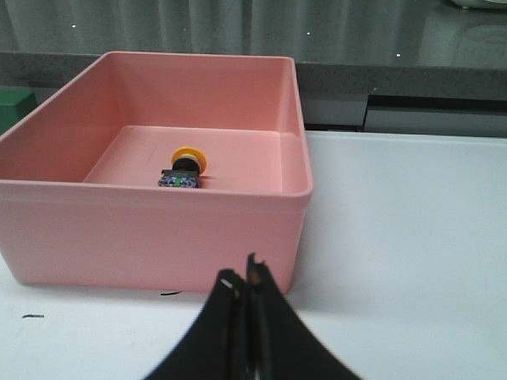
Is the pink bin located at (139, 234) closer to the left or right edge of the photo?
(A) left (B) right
(A)
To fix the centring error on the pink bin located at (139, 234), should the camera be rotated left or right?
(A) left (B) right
(A)
